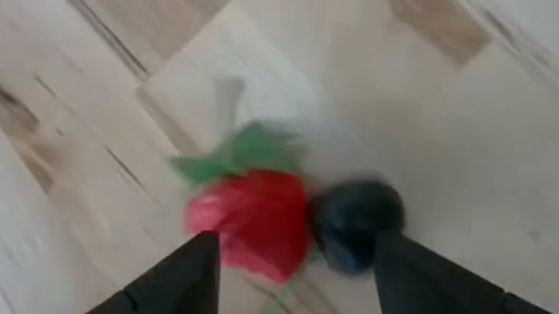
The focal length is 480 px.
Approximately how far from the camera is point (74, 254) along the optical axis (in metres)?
0.151

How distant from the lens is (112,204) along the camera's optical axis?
0.151 m

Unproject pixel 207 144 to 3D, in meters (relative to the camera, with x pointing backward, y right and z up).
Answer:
(-0.147, -0.022, 0.004)

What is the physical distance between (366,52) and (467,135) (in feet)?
0.122

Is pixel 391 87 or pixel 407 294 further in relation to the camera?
pixel 391 87

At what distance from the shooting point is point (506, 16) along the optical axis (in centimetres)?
13.5

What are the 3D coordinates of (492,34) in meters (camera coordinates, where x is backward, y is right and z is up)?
(-0.135, 0.059, 0.034)

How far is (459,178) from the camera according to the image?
0.131 metres

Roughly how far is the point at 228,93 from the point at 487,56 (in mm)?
75

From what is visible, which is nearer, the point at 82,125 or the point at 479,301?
the point at 479,301

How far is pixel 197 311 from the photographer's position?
0.080m

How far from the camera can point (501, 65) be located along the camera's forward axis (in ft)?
0.436

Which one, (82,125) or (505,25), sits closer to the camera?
(505,25)

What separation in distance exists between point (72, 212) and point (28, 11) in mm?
76

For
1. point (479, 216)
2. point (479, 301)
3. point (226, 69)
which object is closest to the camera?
point (479, 301)

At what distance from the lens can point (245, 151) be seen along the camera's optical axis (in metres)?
0.144

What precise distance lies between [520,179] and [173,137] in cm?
10.1

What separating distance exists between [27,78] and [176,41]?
57mm

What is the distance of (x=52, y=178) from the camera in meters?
0.157

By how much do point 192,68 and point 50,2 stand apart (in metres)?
0.062

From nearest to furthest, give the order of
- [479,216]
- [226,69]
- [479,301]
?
[479,301] → [479,216] → [226,69]

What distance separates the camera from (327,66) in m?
0.143

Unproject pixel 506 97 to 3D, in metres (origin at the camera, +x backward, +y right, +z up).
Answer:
(-0.131, 0.062, 0.016)
